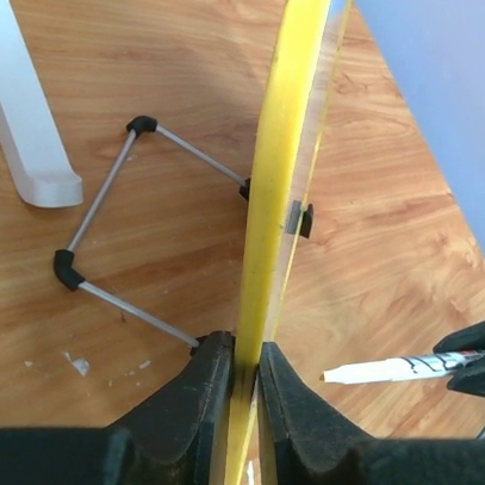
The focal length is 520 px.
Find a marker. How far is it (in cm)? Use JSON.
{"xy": [398, 368], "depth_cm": 21.4}
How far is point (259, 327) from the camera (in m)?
0.117
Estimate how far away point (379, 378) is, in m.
0.214
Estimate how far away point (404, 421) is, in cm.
46.6
